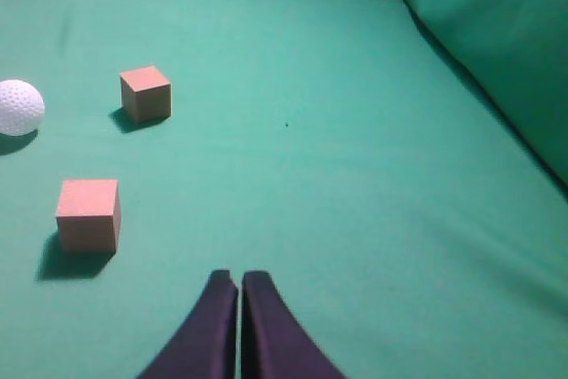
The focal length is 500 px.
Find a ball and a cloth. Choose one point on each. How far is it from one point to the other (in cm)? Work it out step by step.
Ball: at (14, 107), depth: about 35.4 cm
Cloth: at (496, 20), depth: about 45.2 cm
Gap across the image: about 39.4 cm
Depth gap = 45.2 - 35.4 = 9.8 cm
Total distance = sqrt(gap across the image^2 + depth gap^2) = sqrt(39.4^2 + 9.8^2) = 40.6 cm
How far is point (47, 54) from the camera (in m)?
0.478
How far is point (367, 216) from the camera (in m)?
0.336
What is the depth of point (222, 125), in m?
0.409
